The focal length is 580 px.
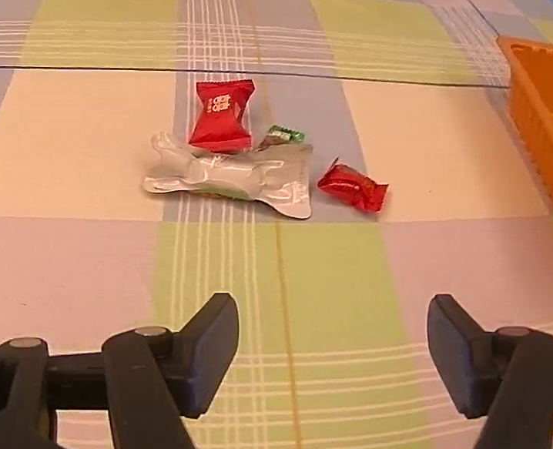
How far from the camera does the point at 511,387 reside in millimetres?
80

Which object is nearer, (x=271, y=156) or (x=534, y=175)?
(x=271, y=156)

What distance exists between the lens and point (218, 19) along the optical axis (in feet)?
1.835

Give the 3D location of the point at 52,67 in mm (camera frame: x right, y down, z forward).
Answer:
(-203, -135, 475)

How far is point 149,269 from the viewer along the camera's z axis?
0.352m

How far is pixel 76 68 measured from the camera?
18.83 inches

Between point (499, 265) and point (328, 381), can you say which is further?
point (499, 265)

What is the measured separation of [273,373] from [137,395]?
0.785ft

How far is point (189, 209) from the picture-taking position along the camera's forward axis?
0.389 m

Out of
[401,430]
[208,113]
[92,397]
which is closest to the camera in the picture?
[92,397]

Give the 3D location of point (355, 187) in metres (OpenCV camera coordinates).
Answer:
(0.055, -0.026, 0.401)

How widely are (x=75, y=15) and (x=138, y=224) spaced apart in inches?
11.31

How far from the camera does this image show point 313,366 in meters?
0.319

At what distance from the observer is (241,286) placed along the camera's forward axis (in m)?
0.353

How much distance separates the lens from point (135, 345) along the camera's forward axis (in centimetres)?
10.1

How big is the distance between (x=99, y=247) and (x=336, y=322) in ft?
0.507

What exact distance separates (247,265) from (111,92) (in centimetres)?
20.7

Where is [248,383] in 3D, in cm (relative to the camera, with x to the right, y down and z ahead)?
(-1.6, 8.7, 30.8)

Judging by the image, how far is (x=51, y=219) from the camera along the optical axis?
1.201 ft

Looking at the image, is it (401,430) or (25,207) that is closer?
(401,430)

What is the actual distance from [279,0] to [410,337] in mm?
420

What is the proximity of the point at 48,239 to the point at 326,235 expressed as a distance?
0.185 meters

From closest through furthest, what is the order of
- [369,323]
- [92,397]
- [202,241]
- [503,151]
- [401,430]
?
[92,397] < [401,430] < [369,323] < [202,241] < [503,151]
